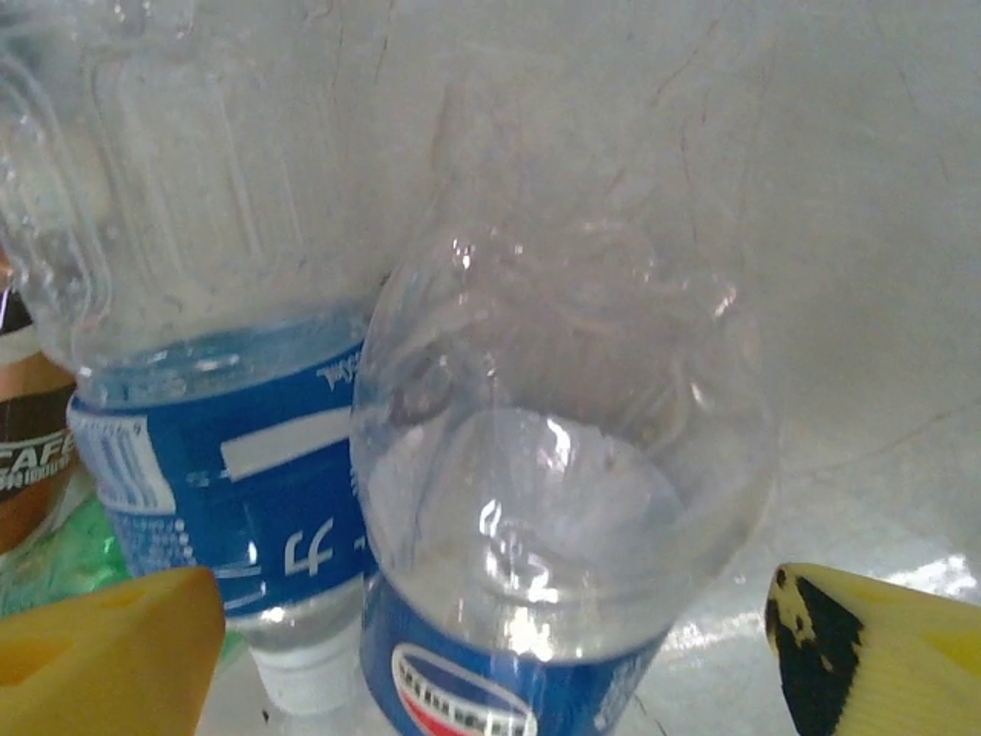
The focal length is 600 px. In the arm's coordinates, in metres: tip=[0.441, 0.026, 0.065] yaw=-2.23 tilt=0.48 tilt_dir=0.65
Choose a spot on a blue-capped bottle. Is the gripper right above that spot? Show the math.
Blue-capped bottle: at (563, 448)
Going straight down, the gripper lands at: (521, 558)
Gap right in the image ≈ 0.000 m
Gap up in the image ≈ 0.011 m
Image right, in the arm's axes = (cos(yaw), sin(yaw)) = (cos(-2.23), sin(-2.23)) = (-0.612, -0.790)
Image up, in the arm's axes = (-sin(yaw), cos(yaw)) = (0.790, -0.612)
Move = gap right × image right + gap up × image up = 0.000 × (-0.612, -0.790) + 0.011 × (0.790, -0.612) = (0.009, -0.007) m
New position = tip + move = (0.441, 0.026) + (0.009, -0.007) = (0.450, 0.019) m
Length of the move = √(0.009² + (-0.007)²) = 0.011 m
Lined up (within 0.02 m)? 0.011 < 0.02, so yes
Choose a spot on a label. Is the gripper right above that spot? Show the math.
Label: at (233, 483)
Going straight down, the gripper lands at: (521, 558)
Gap right in the image ≈ -0.048 m
Gap up in the image ≈ 0.011 m
Image right, in the arm's axes = (cos(yaw), sin(yaw)) = (cos(-2.23), sin(-2.23)) = (-0.612, -0.790)
Image up, in the arm's axes = (-sin(yaw), cos(yaw)) = (0.790, -0.612)
Move = gap right × image right + gap up × image up = -0.048 × (-0.612, -0.790) + 0.011 × (0.790, -0.612) = (0.038, 0.031) m
New position = tip + move = (0.441, 0.026) + (0.038, 0.031) = (0.479, 0.057) m
Length of the move = √(0.038² + 0.031²) = 0.049 m
Lined up (within 0.02 m)? 0.049 ≥ 0.02, so no
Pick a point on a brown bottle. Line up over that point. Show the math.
Brown bottle: at (36, 387)
Going straight down, the gripper lands at: (521, 558)
Gap right in the image ≈ -0.164 m
Gap up in the image ≈ 0.002 m
Image right, in the arm's axes = (cos(yaw), sin(yaw)) = (cos(-2.23), sin(-2.23)) = (-0.612, -0.790)
Image up, in the arm's axes = (-sin(yaw), cos(yaw)) = (0.790, -0.612)
Move = gap right × image right + gap up × image up = -0.164 × (-0.612, -0.790) + 0.002 × (0.790, -0.612) = (0.102, 0.128) m
New position = tip + move = (0.441, 0.026) + (0.102, 0.128) = (0.543, 0.154) m
Length of the move = √(0.102² + 0.128²) = 0.164 m
Lined up before the move (within 0.02 m)? 0.164 ≥ 0.02, so no
